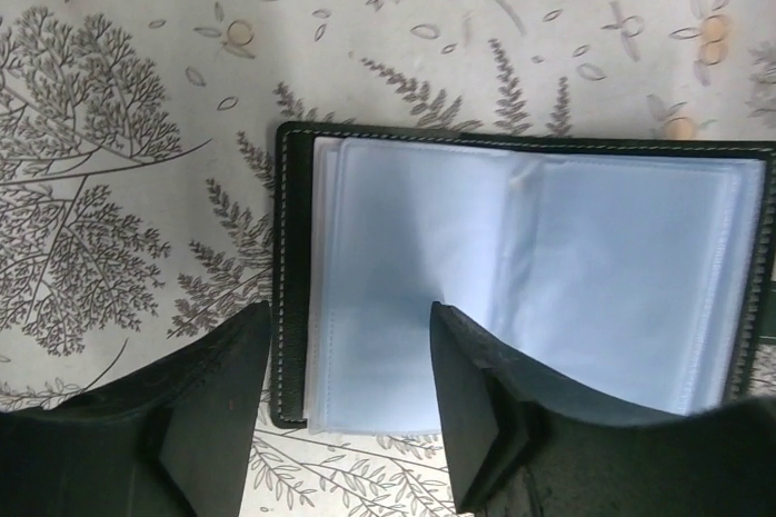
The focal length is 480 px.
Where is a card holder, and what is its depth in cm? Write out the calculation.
Pixel: (594, 241)
Opposite edges: (275, 275), (758, 296)
Apparent size = sqrt((758 - 275)^2 + (296 - 275)^2) = 483 px
Real size: about 18.1 cm
Distance = focal length * real size / apparent size = 480 * 18.1 / 483 = 18.0 cm
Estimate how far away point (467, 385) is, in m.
0.104
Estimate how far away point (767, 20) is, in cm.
16.8
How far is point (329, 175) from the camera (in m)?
0.151
